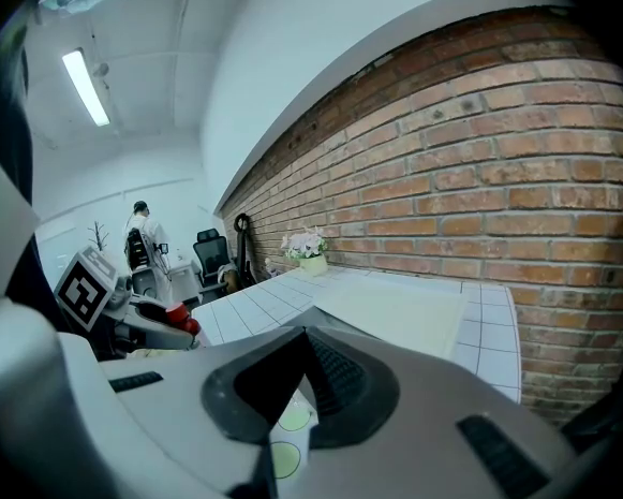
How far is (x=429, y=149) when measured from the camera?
0.340m

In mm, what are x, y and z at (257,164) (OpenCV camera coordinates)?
(-389, -625, 1074)

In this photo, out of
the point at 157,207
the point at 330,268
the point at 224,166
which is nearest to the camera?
the point at 330,268

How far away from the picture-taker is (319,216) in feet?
2.427

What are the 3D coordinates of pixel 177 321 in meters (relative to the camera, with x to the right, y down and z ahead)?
(-0.195, 0.106, 0.182)

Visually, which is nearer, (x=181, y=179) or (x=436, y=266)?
(x=436, y=266)

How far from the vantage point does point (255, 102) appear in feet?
2.104

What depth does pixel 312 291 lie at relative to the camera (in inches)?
20.71

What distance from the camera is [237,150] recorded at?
3.148ft

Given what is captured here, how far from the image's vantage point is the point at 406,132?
14.40 inches

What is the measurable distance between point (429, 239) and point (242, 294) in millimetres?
670

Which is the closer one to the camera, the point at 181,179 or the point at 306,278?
the point at 306,278

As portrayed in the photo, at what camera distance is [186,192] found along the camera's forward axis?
7.411 ft

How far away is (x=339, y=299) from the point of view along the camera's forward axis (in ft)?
0.991

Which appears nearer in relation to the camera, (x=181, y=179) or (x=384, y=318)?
(x=384, y=318)

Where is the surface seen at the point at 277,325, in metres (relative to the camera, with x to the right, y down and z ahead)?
(-0.082, 0.186, 0.367)

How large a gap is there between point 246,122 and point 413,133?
0.901 m

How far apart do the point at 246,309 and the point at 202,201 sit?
110.11 inches

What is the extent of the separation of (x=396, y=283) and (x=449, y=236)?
235 millimetres

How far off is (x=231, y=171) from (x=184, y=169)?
2036 millimetres

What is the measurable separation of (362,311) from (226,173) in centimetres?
153.4

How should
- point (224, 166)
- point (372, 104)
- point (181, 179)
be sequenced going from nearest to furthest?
1. point (372, 104)
2. point (224, 166)
3. point (181, 179)

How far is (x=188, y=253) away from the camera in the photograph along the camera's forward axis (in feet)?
7.667
